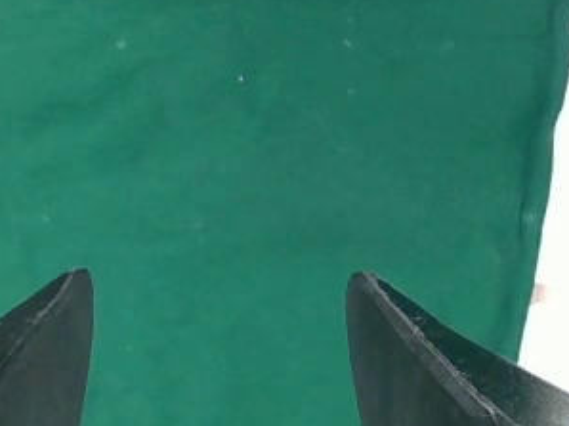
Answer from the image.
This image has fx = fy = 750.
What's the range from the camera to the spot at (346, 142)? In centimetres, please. Estimated at 23.3 centimetres.
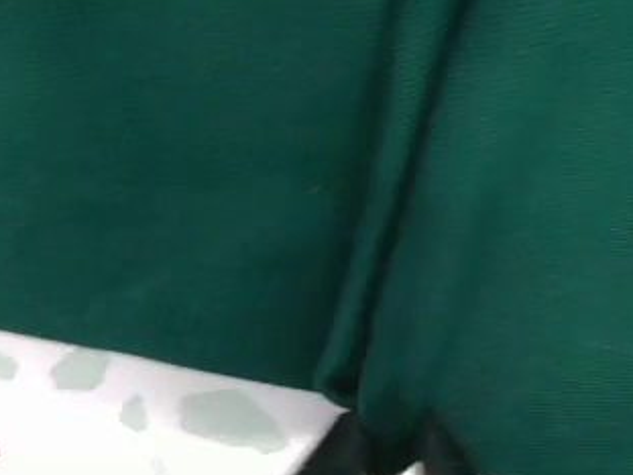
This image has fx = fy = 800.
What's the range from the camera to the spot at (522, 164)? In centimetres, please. Estimated at 12.6 centimetres.
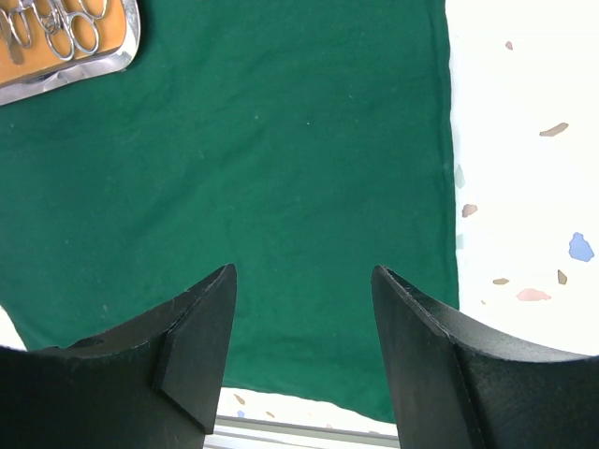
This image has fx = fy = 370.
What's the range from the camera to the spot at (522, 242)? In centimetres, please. Estimated at 24.1 centimetres.
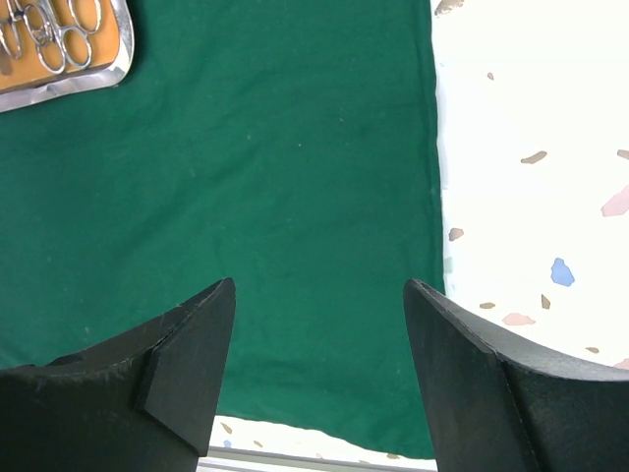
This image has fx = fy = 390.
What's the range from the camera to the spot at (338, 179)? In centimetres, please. Estimated at 26.8 centimetres.
